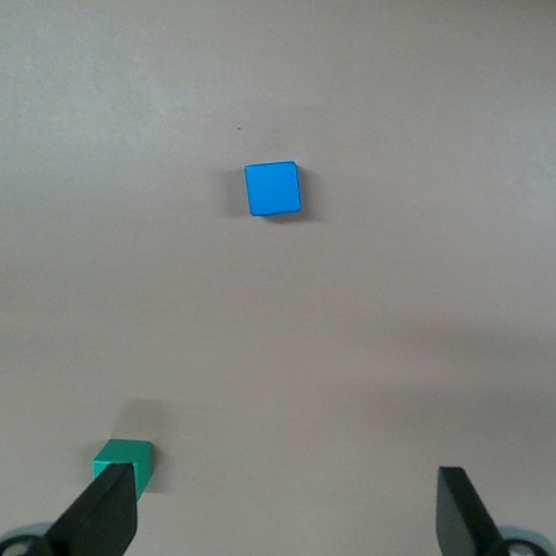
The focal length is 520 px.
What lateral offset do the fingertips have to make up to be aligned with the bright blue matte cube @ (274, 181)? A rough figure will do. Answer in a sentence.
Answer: Seen from the wrist camera, the bright blue matte cube @ (274, 181) is offset from the fingertips by 4 cm left.
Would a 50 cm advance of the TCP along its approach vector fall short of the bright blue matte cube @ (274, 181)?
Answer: No
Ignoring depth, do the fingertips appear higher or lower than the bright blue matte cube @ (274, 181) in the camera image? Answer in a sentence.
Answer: The fingertips are lower in the camera image.
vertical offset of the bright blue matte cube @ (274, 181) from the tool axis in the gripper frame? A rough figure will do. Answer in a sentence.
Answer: In the tool frame, the up-or-down offset from the tool line to the bright blue matte cube @ (274, 181) is 13 cm up.
